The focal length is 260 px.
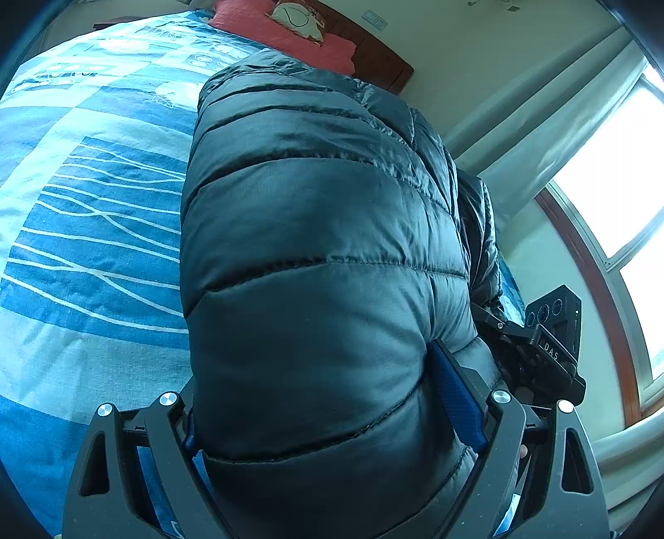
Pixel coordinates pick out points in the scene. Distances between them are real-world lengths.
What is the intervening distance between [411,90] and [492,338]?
70.35 inches

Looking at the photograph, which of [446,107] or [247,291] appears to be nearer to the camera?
[247,291]

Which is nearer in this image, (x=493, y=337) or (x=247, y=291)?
(x=247, y=291)

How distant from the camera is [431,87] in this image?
117.3 centimetres

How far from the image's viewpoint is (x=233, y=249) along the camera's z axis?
0.070 metres

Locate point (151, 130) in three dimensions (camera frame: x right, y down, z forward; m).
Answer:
(-0.154, -0.121, 0.140)

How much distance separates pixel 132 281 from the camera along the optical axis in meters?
0.094

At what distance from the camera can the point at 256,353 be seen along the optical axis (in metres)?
0.063

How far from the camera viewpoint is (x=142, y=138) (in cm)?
13.1

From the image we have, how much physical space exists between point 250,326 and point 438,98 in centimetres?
160.7

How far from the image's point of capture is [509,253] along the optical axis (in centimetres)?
81.1

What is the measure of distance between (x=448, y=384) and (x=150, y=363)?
0.126 metres

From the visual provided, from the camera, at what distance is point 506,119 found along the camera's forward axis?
680 millimetres

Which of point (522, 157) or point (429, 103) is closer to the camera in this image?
point (522, 157)

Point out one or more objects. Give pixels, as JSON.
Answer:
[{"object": "dark quilted puffer jacket", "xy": [315, 248]}, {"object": "red pillow", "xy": [286, 32]}, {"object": "blue patterned bed", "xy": [83, 248]}, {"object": "wooden headboard", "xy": [373, 54]}, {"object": "bright window", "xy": [613, 186]}]

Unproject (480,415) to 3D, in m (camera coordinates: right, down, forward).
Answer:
(0.046, 0.044, 0.062)

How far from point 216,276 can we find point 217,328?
15 millimetres

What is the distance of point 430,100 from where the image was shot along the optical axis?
1162 millimetres
